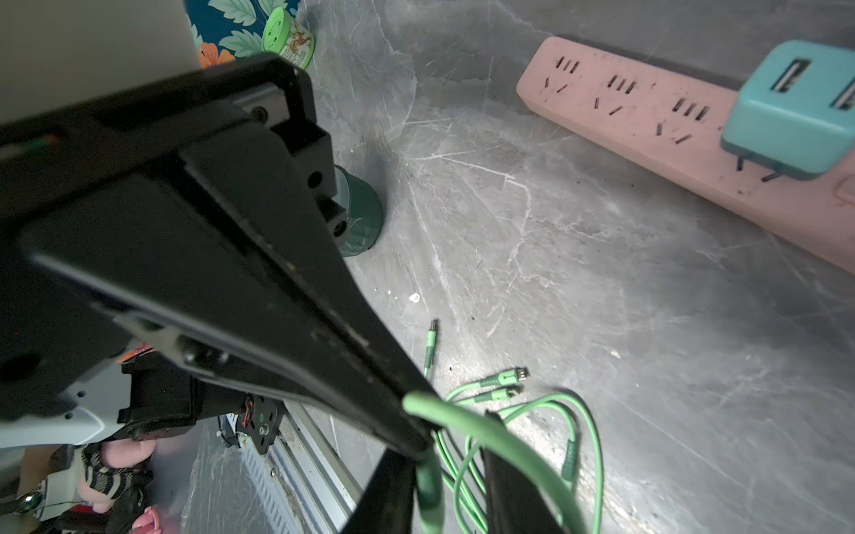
- is the teal charger block near <791, 121> on the left or right of the robot's hand in this shot?
- Right
- Quick one: is the gripper right or left of the pink power strip near <654, 114> in the frame?
- Left
